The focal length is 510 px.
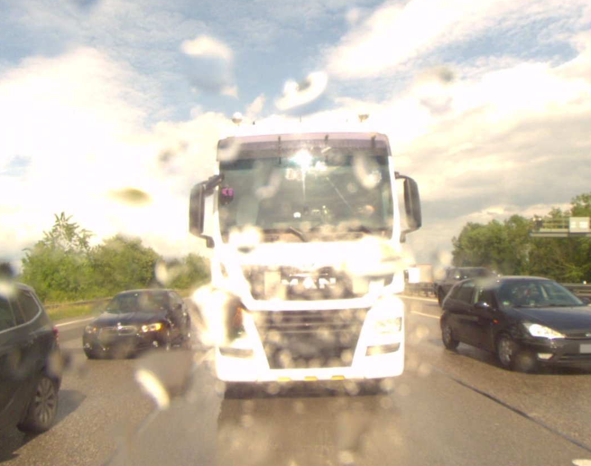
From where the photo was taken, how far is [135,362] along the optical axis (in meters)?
10.3

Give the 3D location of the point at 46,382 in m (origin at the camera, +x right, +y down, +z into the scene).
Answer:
(-2.71, 1.62, 5.25)

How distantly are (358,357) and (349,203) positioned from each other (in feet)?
9.89

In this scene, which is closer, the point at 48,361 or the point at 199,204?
the point at 48,361

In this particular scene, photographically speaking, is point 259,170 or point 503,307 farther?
point 503,307

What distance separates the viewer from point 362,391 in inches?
288

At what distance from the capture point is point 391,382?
631cm

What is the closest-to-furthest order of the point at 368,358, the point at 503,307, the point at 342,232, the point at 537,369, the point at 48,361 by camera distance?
the point at 48,361
the point at 368,358
the point at 342,232
the point at 537,369
the point at 503,307

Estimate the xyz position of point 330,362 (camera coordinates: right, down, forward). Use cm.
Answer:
(41, 164, 633)

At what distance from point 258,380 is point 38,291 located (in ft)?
90.8

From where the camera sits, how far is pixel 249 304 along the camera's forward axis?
624 centimetres

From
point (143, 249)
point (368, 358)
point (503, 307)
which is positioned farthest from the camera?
point (143, 249)

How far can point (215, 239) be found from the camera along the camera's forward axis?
6.22 metres

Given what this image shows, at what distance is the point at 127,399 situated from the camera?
7.10 metres

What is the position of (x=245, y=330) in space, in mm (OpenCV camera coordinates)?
(-672, 1268, 6500)

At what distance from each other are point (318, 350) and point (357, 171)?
2377 mm

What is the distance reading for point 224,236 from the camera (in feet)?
23.7

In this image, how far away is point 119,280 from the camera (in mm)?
47663

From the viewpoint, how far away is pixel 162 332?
10301 mm

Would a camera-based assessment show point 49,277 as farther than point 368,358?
Yes

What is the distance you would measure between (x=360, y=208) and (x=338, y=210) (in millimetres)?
1388

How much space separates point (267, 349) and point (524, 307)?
608 centimetres

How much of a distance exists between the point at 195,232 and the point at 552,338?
550cm
